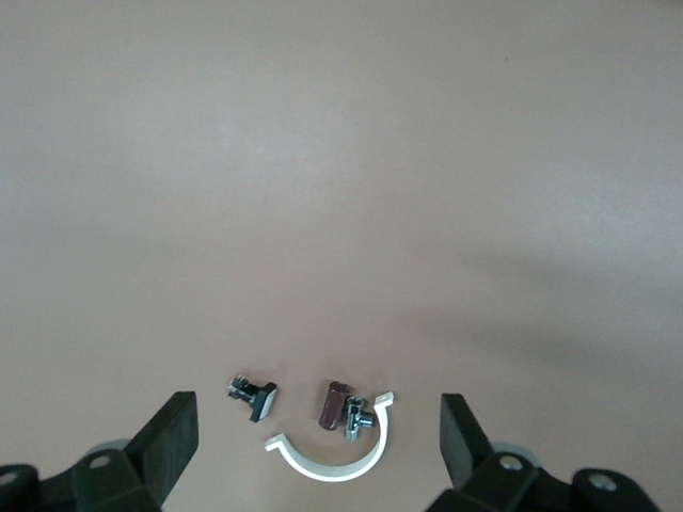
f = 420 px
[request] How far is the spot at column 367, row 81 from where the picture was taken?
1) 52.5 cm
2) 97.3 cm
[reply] 1)
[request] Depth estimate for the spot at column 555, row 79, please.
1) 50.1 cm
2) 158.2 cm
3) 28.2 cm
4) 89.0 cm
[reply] 1)
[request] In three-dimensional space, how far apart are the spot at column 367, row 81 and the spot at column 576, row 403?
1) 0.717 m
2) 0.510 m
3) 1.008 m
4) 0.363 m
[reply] 2)
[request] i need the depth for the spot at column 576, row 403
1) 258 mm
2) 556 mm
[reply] 2)
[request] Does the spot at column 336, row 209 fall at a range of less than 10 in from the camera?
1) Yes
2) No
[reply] 2)
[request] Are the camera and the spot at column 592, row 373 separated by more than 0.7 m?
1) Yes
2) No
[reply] 2)
